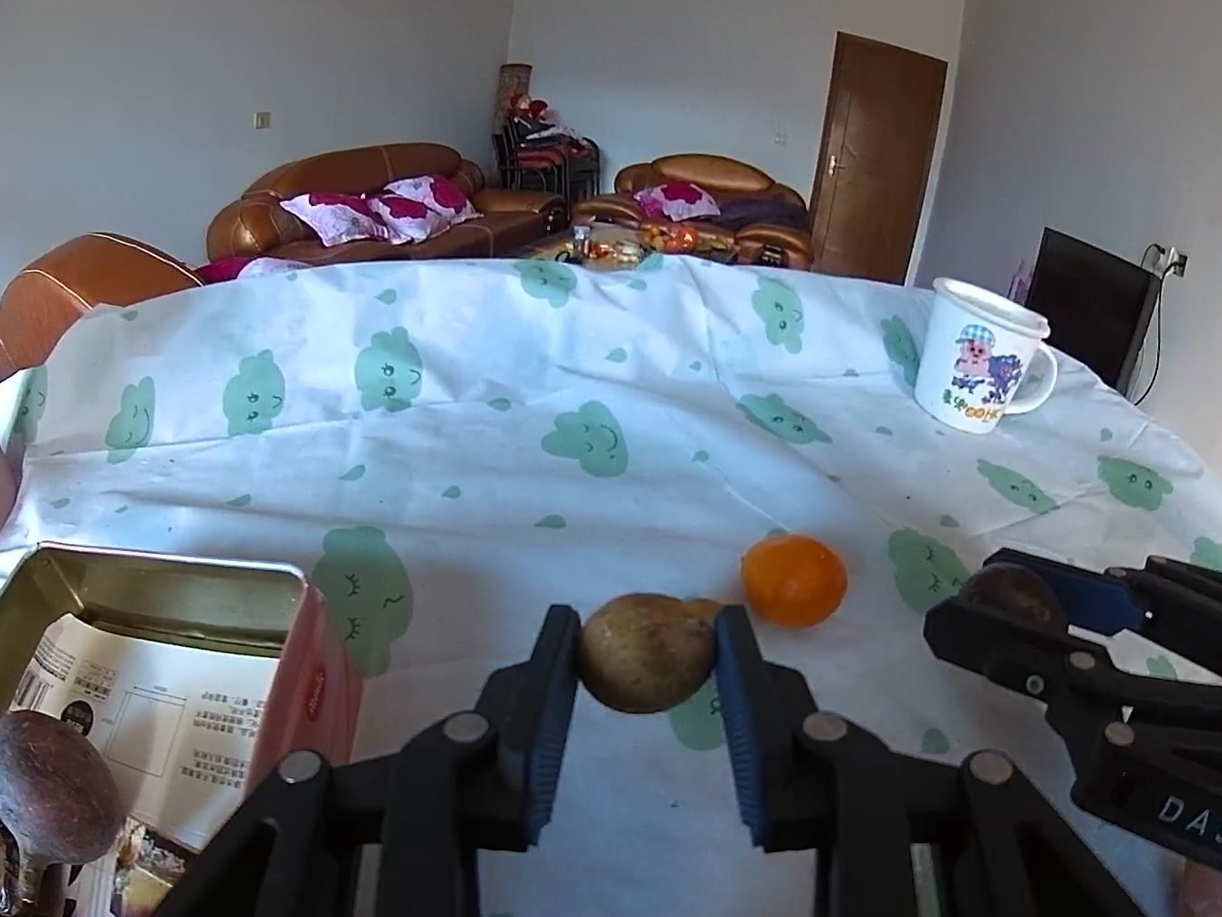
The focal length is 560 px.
(1) If the round brown-green fruit at pixel (649, 650) is going to bump into the dark fruit at pixel (1009, 588) by moving sideways, it has to move which way in the picture, right or left?
Solution: right
(2) For someone facing the lens head-on, which arm, left or right, would have to reach across their body to touch the orange at pixel (796, 580)?
Solution: right
(3) If the dark fruit at pixel (1009, 588) is struck on the side facing toward the round brown-green fruit at pixel (649, 650), which way does it get knocked from the camera's view, left or right?
Solution: right
(4) Suppose the orange at pixel (796, 580) gets flicked horizontally so it crosses the whole picture before leaving. Does it go right or left?
Solution: left
